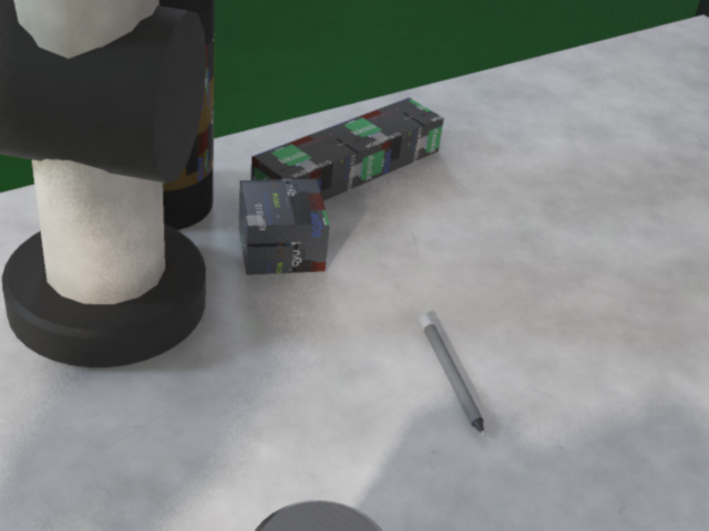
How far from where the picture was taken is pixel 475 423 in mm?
655

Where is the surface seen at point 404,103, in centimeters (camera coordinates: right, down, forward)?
(4.8, -15.4, 92.8)

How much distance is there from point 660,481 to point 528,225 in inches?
11.22

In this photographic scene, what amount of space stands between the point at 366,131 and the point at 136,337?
318mm

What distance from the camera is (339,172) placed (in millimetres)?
847

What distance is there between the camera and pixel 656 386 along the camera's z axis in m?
0.709

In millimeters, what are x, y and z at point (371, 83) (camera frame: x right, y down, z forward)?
(44, -465, 2509)

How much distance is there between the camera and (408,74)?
2.568m

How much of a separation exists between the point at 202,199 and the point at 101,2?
0.900 ft

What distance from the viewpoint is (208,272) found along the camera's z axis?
76.3cm

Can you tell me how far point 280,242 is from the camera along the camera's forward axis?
2.463 feet

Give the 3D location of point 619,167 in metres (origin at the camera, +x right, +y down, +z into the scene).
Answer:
(0.258, -0.095, 0.948)

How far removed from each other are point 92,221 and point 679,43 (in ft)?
2.744

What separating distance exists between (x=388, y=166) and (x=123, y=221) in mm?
319

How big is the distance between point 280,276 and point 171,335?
119 millimetres

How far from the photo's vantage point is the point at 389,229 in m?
0.831

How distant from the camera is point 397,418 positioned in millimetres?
661

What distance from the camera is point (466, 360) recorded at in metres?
0.712
